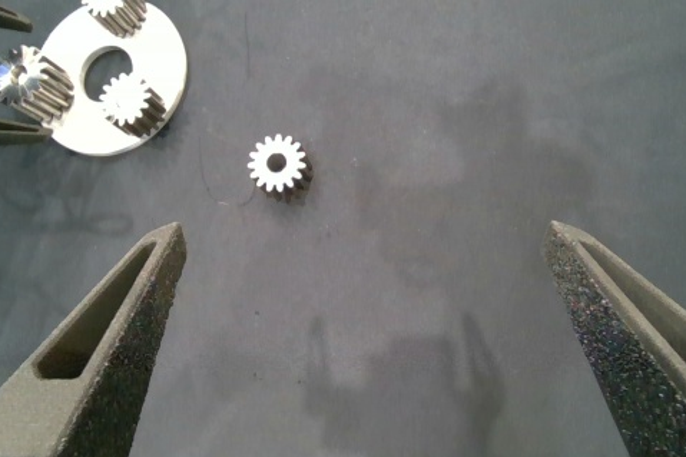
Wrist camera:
Operator: teleop here, will the smaller gear at (281, 169) fit between the pads at 9 centimetres open?
Robot: yes
Operator: How far from the smaller gear at (281, 169) is the larger gear at (33, 86)? Write numbers in words.
Robot: twenty centimetres
